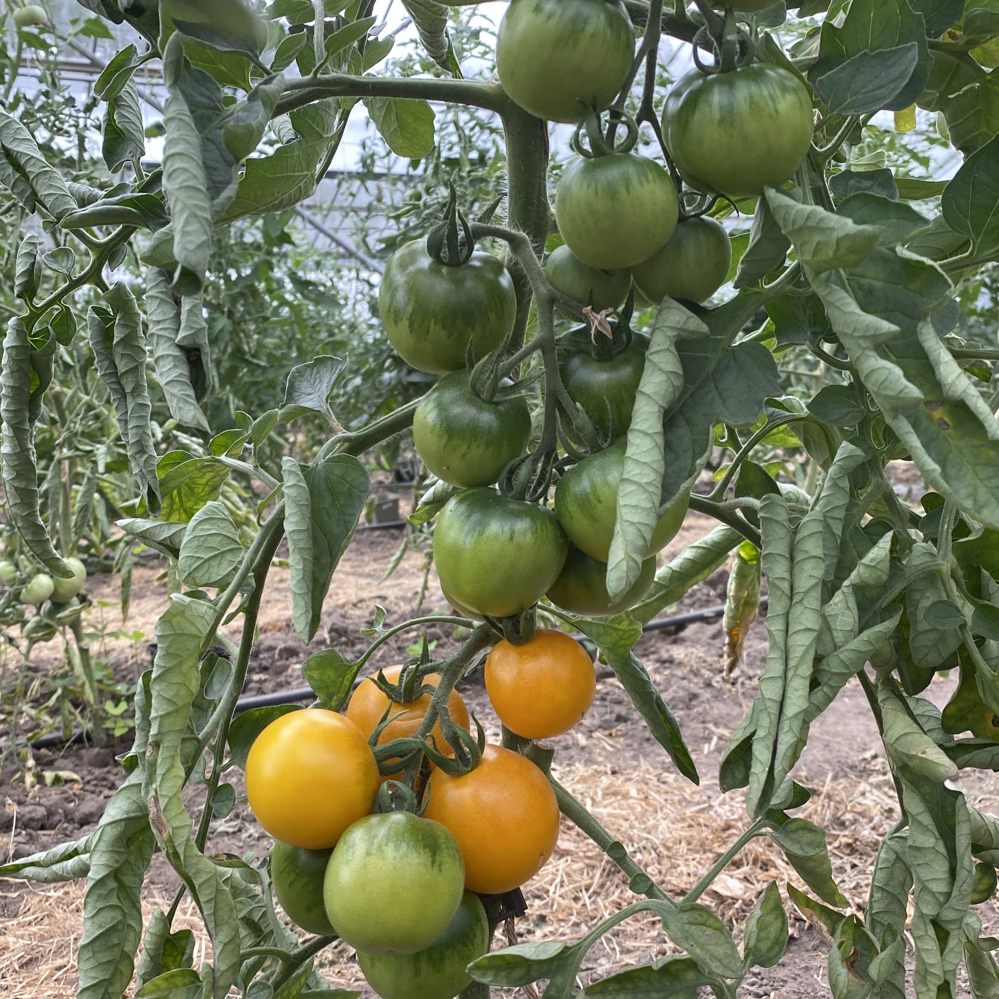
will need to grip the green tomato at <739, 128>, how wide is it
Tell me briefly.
It's about 6.0 centimetres across.
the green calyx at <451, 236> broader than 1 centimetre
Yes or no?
Yes
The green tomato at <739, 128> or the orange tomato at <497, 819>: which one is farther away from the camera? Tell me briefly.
The orange tomato is more distant.
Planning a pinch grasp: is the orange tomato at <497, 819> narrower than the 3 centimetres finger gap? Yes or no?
No
